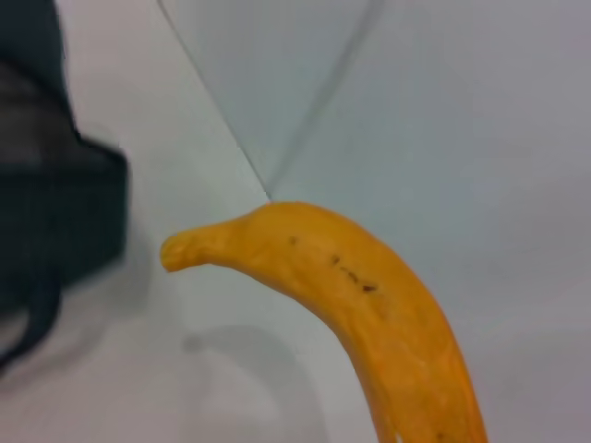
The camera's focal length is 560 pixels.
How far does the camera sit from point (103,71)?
21.3 inches, roughly.
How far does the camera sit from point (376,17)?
15.0 inches, roughly.
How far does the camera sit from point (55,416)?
14.5 inches, roughly.
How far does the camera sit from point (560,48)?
11.4 inches, roughly.
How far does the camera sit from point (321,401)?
18.1 inches, roughly.
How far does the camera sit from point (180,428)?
15.7 inches, roughly.
